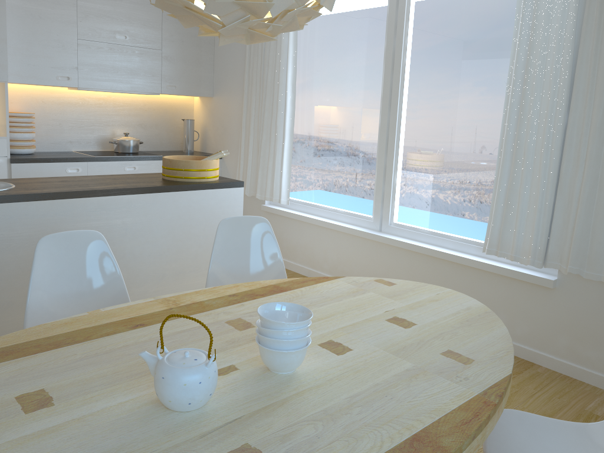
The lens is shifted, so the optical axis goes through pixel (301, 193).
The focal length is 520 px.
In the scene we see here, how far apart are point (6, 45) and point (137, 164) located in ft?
4.66

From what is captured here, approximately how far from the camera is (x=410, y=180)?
387 cm

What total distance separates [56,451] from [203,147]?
4880 millimetres

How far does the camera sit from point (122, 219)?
297 cm

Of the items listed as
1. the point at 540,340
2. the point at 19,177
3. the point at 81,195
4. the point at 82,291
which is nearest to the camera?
the point at 82,291

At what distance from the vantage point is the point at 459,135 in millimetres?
3545

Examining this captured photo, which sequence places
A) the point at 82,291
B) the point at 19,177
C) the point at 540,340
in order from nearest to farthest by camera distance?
the point at 82,291
the point at 540,340
the point at 19,177

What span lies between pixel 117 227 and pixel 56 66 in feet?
7.39

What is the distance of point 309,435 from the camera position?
3.70ft

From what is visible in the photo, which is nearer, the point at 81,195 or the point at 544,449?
the point at 544,449

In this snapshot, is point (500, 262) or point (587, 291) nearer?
point (587, 291)

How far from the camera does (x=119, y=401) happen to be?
122cm

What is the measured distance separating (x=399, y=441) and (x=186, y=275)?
2377 mm

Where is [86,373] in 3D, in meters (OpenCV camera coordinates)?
(-0.55, 0.46, 1.34)

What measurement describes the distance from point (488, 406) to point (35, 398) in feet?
3.54

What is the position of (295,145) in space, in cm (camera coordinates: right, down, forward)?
(-6, -44, 478)

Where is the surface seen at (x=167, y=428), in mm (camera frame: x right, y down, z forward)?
(-291, 507, 1126)

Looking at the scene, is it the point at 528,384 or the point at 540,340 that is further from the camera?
the point at 540,340

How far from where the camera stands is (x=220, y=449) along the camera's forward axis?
1.06 m

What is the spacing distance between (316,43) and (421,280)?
2187 mm

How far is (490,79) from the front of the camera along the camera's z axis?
3357 millimetres

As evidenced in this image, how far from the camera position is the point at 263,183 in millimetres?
4806

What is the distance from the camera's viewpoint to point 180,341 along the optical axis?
155 cm
